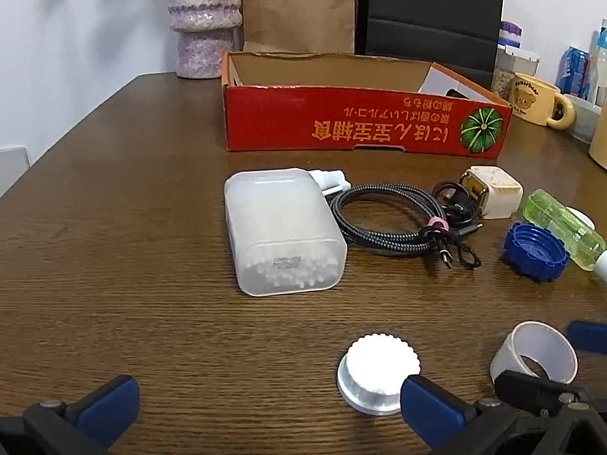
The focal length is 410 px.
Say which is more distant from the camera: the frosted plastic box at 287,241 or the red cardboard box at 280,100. the red cardboard box
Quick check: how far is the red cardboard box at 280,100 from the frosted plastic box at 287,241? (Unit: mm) about 208 millimetres
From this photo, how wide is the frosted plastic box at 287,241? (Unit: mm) about 64 millimetres
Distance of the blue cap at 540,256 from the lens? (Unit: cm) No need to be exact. about 26 centimetres
